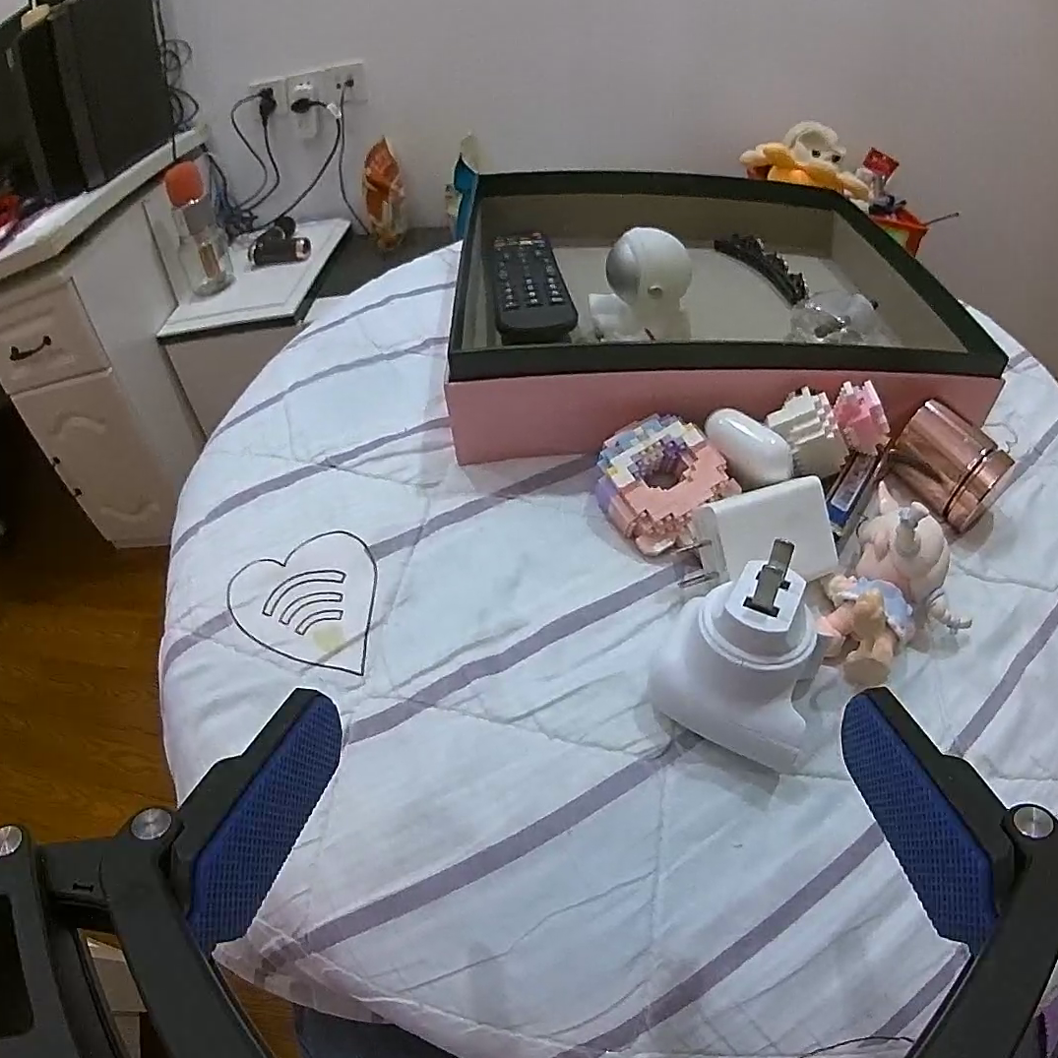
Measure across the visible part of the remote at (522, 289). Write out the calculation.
True span ≈ 4.2 cm
Endpoints: (492, 294), (565, 283)
Apparent span = √((565 - 492)² + (294 - 283)²) = 74 px
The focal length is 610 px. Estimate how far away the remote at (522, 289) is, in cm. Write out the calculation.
Distance from the camera = focal length · true span / apparent span = 610 · 4.2 / 74 = 34.6 cm
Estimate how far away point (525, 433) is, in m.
0.26
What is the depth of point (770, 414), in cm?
25.3
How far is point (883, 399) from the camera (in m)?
0.26
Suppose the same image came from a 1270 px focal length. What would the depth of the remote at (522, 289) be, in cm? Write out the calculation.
Distance from the camera = focal length · true span / apparent span = 1270 · 4.2 / 74 = 72.1 cm
